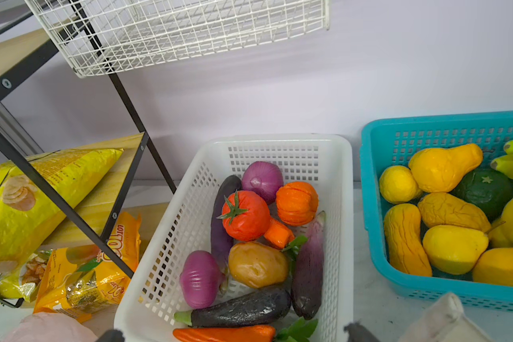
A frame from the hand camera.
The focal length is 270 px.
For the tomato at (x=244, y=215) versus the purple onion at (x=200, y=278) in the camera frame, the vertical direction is up.
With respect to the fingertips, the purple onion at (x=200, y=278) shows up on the left side of the frame.
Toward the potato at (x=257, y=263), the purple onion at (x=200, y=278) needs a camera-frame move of 8 cm to the right, 2 cm up and 1 cm forward.
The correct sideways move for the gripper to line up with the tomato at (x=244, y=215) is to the right.
